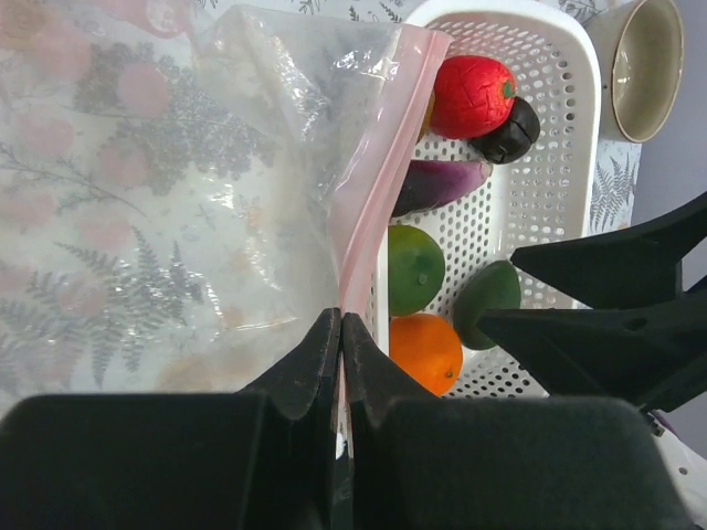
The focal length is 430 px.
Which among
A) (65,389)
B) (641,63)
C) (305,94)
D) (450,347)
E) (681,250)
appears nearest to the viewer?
(681,250)

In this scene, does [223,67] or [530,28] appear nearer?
[223,67]

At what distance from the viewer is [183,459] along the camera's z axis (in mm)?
31

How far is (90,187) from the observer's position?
0.26 m

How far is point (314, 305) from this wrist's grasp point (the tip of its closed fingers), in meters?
0.21

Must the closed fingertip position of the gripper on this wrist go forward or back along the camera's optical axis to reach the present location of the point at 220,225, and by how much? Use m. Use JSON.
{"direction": "forward", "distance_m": 0.156}

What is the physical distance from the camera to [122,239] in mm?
273

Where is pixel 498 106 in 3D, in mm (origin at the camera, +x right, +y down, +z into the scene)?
(118, -124, 329)

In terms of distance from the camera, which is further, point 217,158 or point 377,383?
point 217,158

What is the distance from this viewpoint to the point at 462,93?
324 mm

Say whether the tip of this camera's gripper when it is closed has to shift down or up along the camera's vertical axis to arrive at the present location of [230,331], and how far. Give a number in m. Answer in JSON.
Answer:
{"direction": "down", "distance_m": 0.029}

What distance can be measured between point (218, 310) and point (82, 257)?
0.10m

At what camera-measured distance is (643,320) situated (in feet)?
0.63

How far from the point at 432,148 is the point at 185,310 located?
24.9cm

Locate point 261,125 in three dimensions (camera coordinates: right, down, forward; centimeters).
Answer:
(-5.9, -10.1, 30.4)

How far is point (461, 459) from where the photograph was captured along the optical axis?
3.1 centimetres

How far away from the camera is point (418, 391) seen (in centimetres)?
8.1

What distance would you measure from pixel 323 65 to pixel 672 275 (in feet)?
0.88

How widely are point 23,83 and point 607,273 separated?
356mm

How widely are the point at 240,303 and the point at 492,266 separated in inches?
9.88

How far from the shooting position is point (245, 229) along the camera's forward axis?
31.6cm

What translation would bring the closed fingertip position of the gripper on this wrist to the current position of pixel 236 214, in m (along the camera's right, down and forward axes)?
(-0.076, -0.057, 0.160)

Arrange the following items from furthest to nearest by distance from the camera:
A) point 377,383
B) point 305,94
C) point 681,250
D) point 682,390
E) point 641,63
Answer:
point 641,63, point 305,94, point 681,250, point 682,390, point 377,383

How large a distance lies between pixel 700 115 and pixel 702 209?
48.1 cm

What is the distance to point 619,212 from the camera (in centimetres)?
60.1

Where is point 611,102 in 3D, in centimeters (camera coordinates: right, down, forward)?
(26.2, -16.4, 42.1)
